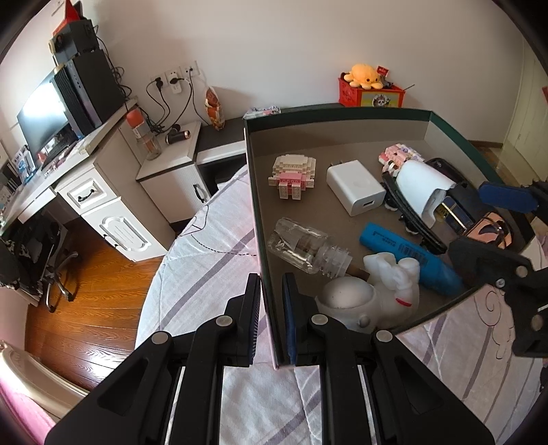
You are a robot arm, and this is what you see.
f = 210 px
How far apart are point column 261, row 230 and point column 170, row 104 in real space, point to point?
a. 10955 millimetres b. 2400 millimetres c. 1123 millimetres d. 5127 millimetres

c.

From where this photo was taken, how far away is point column 406, row 185?
a. 77 millimetres b. 162 millimetres

b.

Is point column 261, row 230 more than 90 millimetres from where the picture was taken?
a. No b. Yes

b.

As seen in the photo, which lies farther from the camera: point column 333, row 98 or point column 322, row 65?
a. point column 322, row 65 b. point column 333, row 98

b.

Does point column 376, row 245 sit beyond the 300 millimetres mark from the camera?
a. Yes b. No

b.

In this image, is point column 170, row 104 over 400 millimetres away from the camera?
a. Yes b. No

a.

Work out how far point column 170, row 177 is from the camera's viewpoint.
a. 847 millimetres b. 2395 millimetres c. 4027 millimetres d. 1424 millimetres

a.

Checking: how far is point column 322, row 65 from point column 170, row 177?
a. 1595 millimetres b. 2646 millimetres c. 579 millimetres d. 961 millimetres

d.

